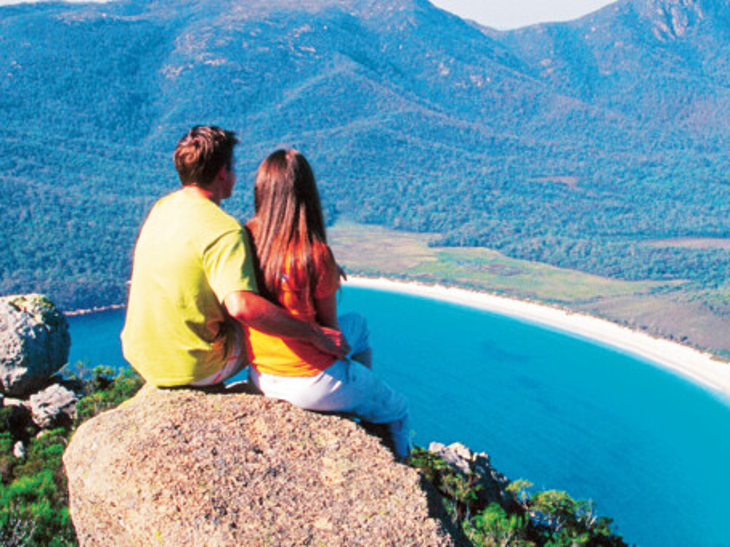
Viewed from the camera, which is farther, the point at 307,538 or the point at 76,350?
the point at 76,350

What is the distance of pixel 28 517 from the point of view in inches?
329

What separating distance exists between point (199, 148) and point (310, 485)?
2061mm

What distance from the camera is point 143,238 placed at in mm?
5427

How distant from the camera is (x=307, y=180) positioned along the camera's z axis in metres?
5.27

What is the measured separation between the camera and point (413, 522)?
460 centimetres

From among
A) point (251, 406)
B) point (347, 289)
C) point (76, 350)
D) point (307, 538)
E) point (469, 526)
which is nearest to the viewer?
point (307, 538)

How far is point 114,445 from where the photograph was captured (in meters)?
5.27

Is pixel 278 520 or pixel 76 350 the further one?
pixel 76 350

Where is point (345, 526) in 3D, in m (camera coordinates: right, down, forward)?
(-0.10, 1.29, 4.59)

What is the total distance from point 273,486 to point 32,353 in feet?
45.9

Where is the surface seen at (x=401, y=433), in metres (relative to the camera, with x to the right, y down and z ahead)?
(0.25, 1.08, 6.03)

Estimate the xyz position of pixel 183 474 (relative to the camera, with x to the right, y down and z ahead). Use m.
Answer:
(-0.99, 1.09, 4.93)

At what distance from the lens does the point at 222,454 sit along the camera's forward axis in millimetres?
5098

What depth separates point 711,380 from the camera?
56432 mm

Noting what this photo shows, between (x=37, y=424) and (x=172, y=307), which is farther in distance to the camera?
(x=37, y=424)

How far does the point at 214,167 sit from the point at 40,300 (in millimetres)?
14560

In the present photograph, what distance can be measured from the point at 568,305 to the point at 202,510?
233 feet

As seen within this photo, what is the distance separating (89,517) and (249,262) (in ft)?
5.58

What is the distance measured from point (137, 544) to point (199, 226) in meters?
1.74

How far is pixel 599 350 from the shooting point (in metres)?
63.6

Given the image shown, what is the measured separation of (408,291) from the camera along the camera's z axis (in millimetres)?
79294

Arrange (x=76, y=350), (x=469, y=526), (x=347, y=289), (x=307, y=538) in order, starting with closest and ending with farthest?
(x=307, y=538)
(x=469, y=526)
(x=76, y=350)
(x=347, y=289)
